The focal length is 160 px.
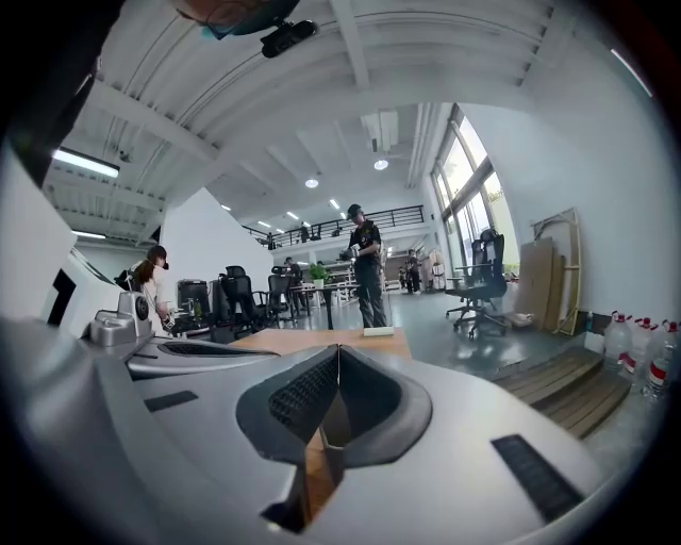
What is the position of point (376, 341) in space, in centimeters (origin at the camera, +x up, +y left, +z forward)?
(-35.9, -17.5, 75.7)

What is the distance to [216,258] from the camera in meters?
3.278

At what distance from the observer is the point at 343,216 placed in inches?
276.95

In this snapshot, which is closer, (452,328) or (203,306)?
(452,328)

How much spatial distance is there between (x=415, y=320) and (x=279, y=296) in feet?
7.690

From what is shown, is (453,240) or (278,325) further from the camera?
(453,240)

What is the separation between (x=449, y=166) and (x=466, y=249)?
95.42 inches

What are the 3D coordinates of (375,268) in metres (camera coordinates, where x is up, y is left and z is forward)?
(0.010, -0.387, 1.808)

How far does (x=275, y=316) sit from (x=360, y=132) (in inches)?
222.48

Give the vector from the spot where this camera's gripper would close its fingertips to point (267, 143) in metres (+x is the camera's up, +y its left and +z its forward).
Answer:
(1.421, 0.788, 1.271)

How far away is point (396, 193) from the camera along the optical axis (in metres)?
6.163

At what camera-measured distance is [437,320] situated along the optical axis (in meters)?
2.121

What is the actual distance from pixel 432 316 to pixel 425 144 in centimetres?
492.0

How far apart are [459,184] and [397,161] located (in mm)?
2845

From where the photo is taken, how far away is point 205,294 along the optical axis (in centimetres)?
256.4

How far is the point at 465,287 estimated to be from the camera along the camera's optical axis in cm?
164.3

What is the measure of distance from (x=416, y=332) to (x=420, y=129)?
5.003m

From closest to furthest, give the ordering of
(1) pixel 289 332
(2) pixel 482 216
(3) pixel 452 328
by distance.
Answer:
(1) pixel 289 332 < (3) pixel 452 328 < (2) pixel 482 216

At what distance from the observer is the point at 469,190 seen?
110.76 inches

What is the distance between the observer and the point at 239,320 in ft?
6.401

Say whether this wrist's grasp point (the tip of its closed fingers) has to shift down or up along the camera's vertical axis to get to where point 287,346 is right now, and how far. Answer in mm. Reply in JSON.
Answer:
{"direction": "down", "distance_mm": 363}

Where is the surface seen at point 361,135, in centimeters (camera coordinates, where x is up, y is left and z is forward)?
(425.7, -63.5, 420.6)

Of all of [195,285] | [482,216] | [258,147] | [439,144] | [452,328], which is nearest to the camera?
[258,147]

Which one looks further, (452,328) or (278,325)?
(278,325)

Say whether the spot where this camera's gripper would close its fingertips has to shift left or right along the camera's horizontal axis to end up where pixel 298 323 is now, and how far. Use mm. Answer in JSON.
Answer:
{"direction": "left", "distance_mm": 845}

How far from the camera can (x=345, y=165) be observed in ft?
17.968

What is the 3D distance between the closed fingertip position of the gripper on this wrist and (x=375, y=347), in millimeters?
673
